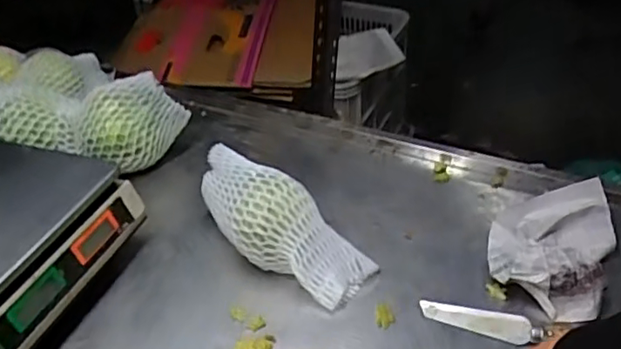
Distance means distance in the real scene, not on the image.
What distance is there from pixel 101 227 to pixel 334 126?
386mm

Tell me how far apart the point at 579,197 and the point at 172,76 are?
2.880 feet

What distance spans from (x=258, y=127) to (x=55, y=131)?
294 mm

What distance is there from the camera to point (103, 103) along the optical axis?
30.96 inches

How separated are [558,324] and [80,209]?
498 millimetres

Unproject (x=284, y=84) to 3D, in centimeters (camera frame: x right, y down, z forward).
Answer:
(-5.4, -18.6, 122.8)

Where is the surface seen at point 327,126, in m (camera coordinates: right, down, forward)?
(0.025, -0.073, 0.905)

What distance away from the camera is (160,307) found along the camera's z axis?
25.26 inches

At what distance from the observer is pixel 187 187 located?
88.7 centimetres

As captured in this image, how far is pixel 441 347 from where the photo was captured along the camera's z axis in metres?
0.59

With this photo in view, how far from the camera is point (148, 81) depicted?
809 mm

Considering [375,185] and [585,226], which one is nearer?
[585,226]

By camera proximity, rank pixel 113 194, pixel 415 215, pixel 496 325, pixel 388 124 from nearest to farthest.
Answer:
pixel 496 325 < pixel 113 194 < pixel 415 215 < pixel 388 124

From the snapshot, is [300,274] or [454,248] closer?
[300,274]

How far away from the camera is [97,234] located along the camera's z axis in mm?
636

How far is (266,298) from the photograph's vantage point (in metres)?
0.64

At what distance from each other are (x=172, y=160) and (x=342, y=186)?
0.26 metres

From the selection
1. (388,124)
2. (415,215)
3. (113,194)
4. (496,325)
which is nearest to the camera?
(496,325)

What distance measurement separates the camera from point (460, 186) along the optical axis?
79.8 centimetres

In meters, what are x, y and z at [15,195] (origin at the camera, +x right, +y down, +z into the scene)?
(-0.318, 0.022, 0.643)

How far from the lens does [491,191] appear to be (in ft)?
2.58

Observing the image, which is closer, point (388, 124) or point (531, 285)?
point (531, 285)

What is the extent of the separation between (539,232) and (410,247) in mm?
152
